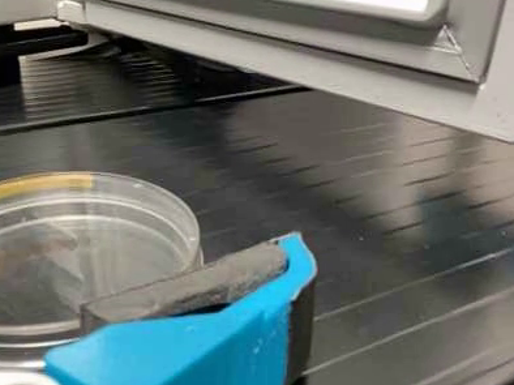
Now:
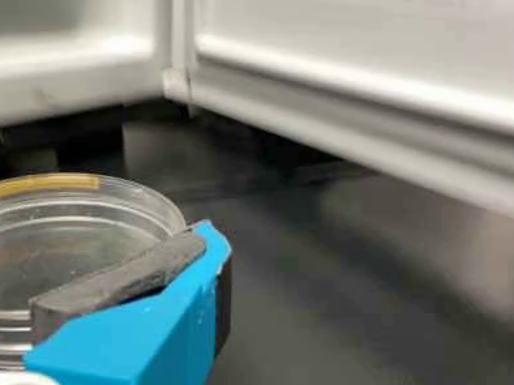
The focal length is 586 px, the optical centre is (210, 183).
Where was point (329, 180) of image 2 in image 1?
[234, 102]
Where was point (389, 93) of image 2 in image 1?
out of view
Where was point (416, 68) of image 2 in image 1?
out of view
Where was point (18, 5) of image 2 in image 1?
out of view
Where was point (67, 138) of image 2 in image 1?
out of view
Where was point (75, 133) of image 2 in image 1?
out of view
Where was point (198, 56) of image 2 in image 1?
out of view
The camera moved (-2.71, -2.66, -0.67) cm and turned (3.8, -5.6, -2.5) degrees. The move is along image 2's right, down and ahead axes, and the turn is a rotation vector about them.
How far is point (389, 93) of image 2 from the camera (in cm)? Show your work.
Same point in image 1: out of view, so can't triangulate
Depth ≈ 29.5 cm
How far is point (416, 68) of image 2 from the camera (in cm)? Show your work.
Same point in image 1: out of view, so can't triangulate
Depth ≈ 28.9 cm
